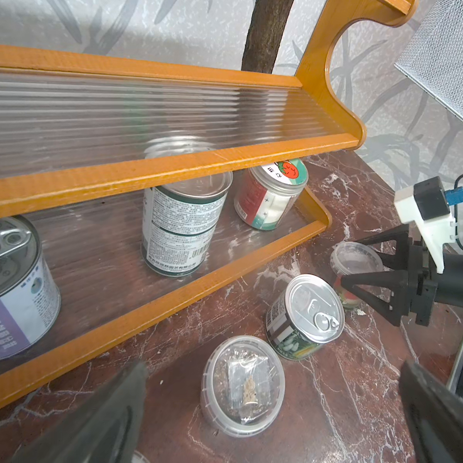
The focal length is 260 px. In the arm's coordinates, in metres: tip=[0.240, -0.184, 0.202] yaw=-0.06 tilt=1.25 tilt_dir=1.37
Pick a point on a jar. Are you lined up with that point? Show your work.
Jar: at (272, 184)
Going straight down, the gripper lands at: (184, 442)
Gap right in the image ≈ 0.043 m
Gap up in the image ≈ 0.236 m
Image right, in the arm's axes = (cos(yaw), sin(yaw)) = (cos(-0.06), sin(-0.06)) = (0.998, -0.060)
Image up, in the arm's axes = (-sin(yaw), cos(yaw)) = (0.060, 0.998)
Move = gap right × image right + gap up × image up = 0.043 × (0.998, -0.060) + 0.236 × (0.060, 0.998) = (0.057, 0.233) m
Target = tip + move = (0.240, -0.184) + (0.057, 0.233) = (0.297, 0.049) m
Distance to move = √(0.057² + 0.233²) = 0.240 m
Lined up (within 0.02 m)? 0.240 ≥ 0.02, so no
